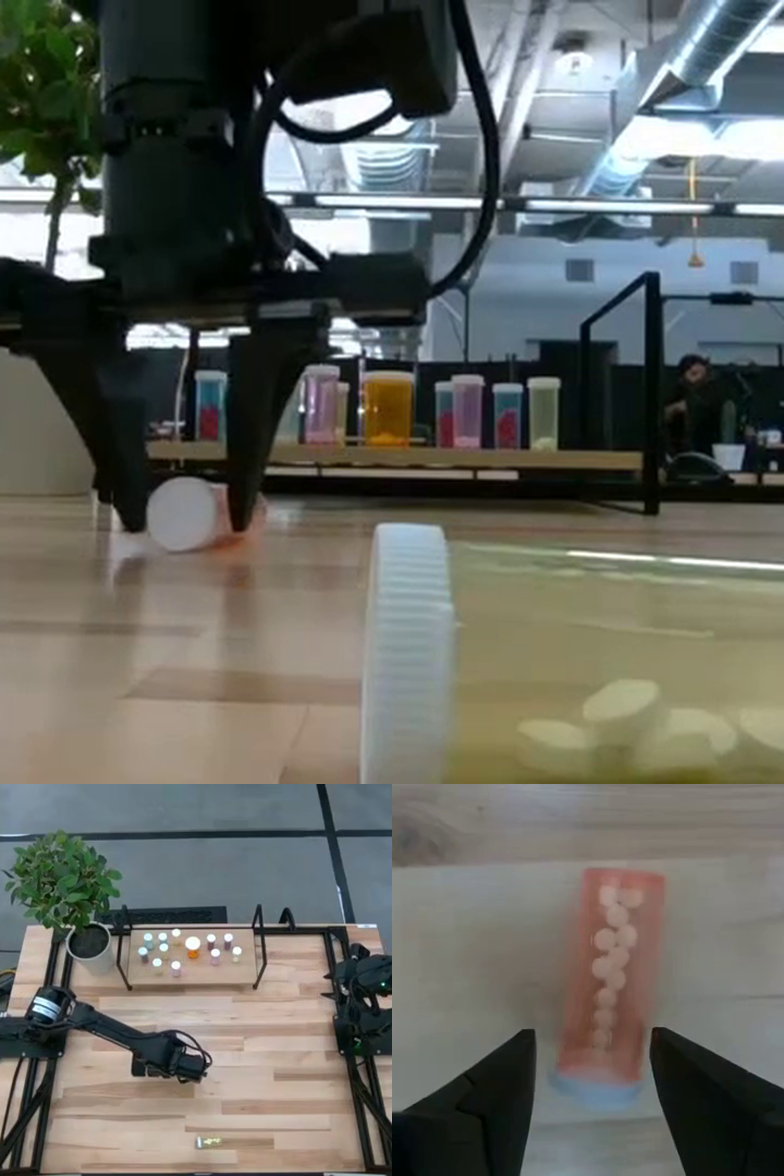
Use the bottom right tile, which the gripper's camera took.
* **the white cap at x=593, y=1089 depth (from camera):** 5 inches
